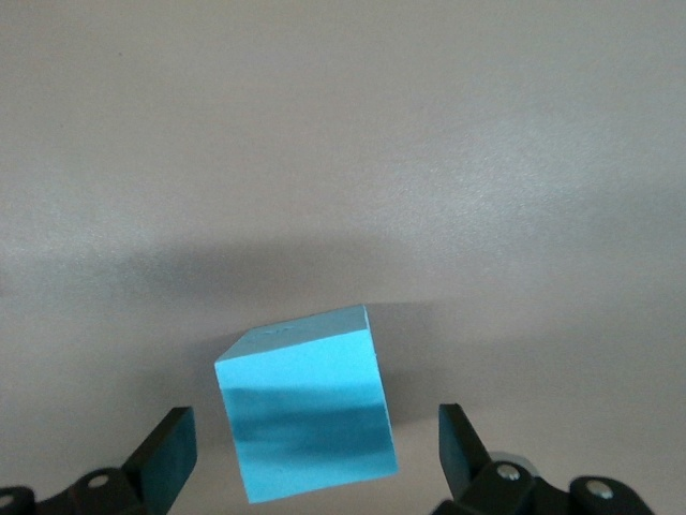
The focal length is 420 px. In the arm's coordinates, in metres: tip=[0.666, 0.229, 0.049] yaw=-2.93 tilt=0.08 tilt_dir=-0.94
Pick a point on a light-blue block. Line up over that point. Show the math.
Light-blue block: pixel (301, 386)
Where the gripper would land: (318, 410)
Error right in the image: about -0.006 m
Error up in the image: about 0.011 m
Image right, in the arm's axes = (cos(yaw), sin(yaw)) = (cos(-2.93), sin(-2.93)) = (-0.978, -0.210)
Image up, in the arm's axes = (-sin(yaw), cos(yaw)) = (0.210, -0.978)
Move = error right * image right + error up * image up = -0.006 * (-0.978, -0.210) + 0.011 * (0.210, -0.978) = (0.008, -0.009) m
Target = tip + move = (0.666, 0.229) + (0.008, -0.009) = (0.674, 0.220) m
Distance to move = sqrt(0.008^2 + (-0.009)^2) = 0.012 m
Lined up before moving (within 0.02 m)? 0.012 < 0.02, so yes
